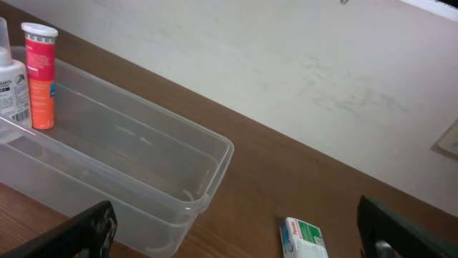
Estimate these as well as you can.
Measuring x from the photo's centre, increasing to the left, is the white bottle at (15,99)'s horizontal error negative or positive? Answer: positive
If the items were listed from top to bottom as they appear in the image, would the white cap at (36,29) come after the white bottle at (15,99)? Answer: no
